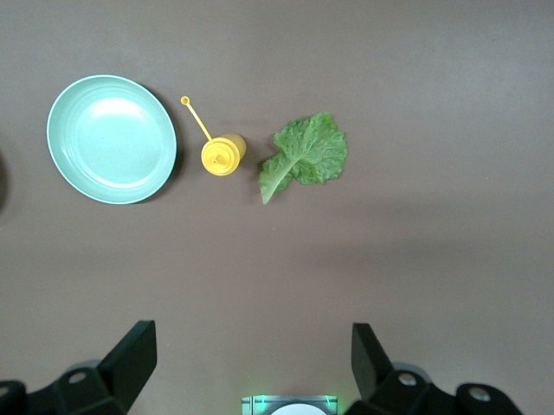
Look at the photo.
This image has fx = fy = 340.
Does reaching the leaf mean moving the hand left or right? Use a full sentence. Relative to the gripper, the leaf is on the right.
Along the approach vector, what's the offset from the TCP to the leaf? Use a full sentence. Measured along the approach axis, the fingertips are short of the leaf by 38.4 centimetres.
Where does the leaf lie vertically with respect to the gripper's line of approach, according to the wrist camera? Use a full sentence. The end-effector-frame vertical offset from the gripper line to the leaf comes out to 12.1 centimetres up.
